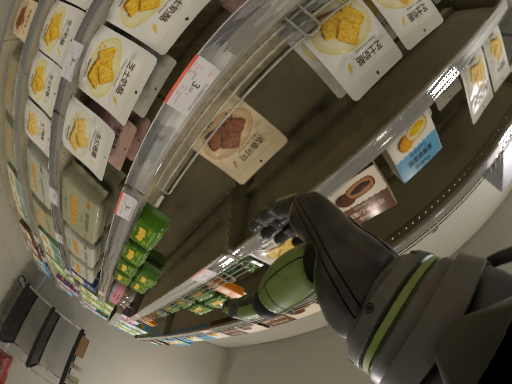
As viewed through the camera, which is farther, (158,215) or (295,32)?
(158,215)

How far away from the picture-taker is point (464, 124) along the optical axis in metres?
0.280

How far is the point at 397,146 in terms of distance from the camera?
232mm

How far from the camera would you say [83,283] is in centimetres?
68.3

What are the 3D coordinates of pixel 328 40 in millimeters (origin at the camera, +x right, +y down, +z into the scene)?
(89, -186, 174)

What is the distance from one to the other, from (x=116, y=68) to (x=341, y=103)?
0.455 m

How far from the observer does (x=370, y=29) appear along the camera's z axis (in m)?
0.159

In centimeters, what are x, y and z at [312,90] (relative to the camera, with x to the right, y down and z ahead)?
(17.1, -30.7, 51.3)

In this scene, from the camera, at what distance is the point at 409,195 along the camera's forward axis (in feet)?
1.218

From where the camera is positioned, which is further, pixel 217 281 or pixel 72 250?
pixel 72 250

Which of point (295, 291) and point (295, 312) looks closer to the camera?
point (295, 291)

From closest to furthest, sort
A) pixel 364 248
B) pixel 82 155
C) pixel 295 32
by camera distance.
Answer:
pixel 364 248
pixel 295 32
pixel 82 155

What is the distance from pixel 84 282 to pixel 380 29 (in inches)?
54.89

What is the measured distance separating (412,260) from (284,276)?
2.46 inches

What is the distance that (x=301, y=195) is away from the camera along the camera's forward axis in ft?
0.442

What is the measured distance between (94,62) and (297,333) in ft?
7.860

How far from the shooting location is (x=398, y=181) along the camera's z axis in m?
0.424

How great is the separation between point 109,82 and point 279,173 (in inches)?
16.33

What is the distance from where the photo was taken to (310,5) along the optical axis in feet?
0.486

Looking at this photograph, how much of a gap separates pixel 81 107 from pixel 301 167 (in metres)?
0.453

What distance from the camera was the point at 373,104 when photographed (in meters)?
0.304

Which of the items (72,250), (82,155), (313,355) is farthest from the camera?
(313,355)

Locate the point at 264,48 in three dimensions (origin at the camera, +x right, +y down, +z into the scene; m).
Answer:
(0.013, -0.219, 0.239)
